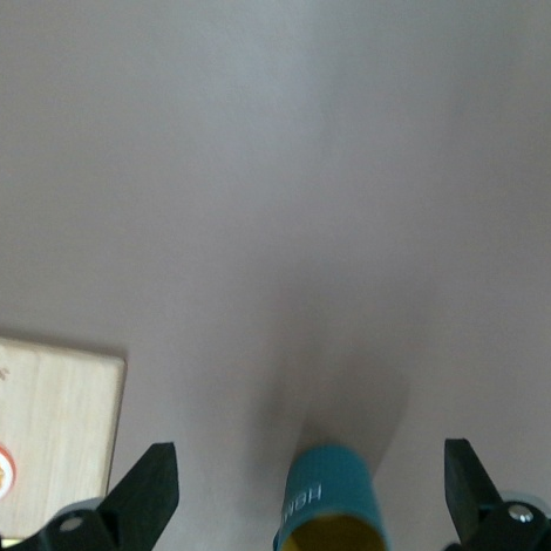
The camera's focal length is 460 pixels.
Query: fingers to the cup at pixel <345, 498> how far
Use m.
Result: 0.167
